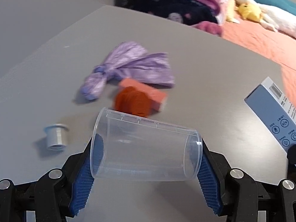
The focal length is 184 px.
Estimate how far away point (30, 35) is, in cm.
30.3
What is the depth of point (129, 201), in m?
0.172
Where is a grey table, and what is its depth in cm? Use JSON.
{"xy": [221, 74], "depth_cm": 31.4}
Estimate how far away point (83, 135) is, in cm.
22.0
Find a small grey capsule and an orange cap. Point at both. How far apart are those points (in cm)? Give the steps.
Small grey capsule: at (55, 136), depth ≈ 19.9 cm
Orange cap: at (131, 101), depth ≈ 20.7 cm
Offset in the image plane ≈ 10.2 cm
Depth offset = 20.7 - 19.9 = 0.8 cm
Distance = √(offset in the image plane² + depth offset²) = √(10.2² + 0.8²) = 10.2 cm
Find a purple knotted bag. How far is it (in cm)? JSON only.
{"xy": [128, 71], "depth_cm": 28.4}
